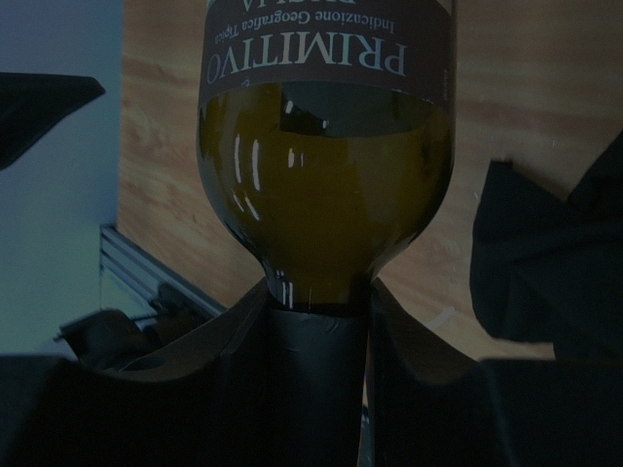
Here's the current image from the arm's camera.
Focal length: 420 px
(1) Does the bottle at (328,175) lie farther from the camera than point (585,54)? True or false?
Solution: False
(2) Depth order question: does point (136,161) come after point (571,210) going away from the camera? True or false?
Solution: True
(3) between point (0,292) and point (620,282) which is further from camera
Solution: Point (0,292) lies farther out.
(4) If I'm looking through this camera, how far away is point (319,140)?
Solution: It's about 0.094 meters away.
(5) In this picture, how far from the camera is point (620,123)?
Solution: It's about 0.223 meters away.
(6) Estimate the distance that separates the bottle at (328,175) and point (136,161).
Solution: 0.593 meters
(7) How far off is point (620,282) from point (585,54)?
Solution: That's roughly 0.139 meters.
